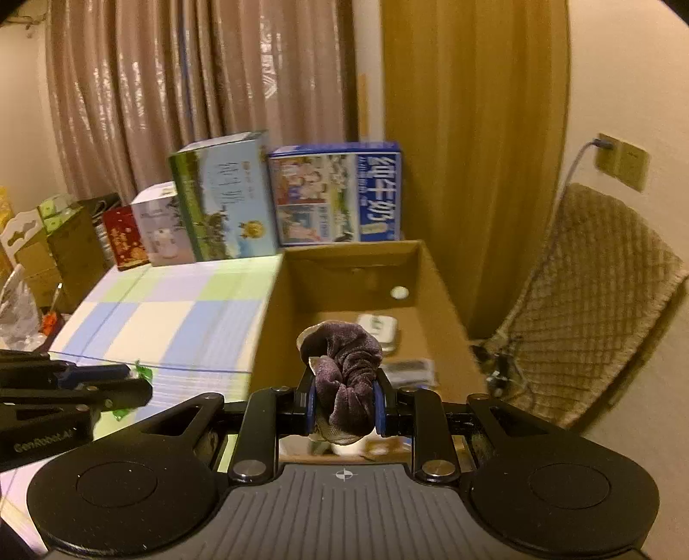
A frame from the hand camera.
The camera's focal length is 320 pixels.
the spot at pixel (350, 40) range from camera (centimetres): 112.2
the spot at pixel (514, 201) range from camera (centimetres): 77.1
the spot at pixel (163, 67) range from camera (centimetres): 110.7
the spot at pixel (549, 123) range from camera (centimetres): 62.7
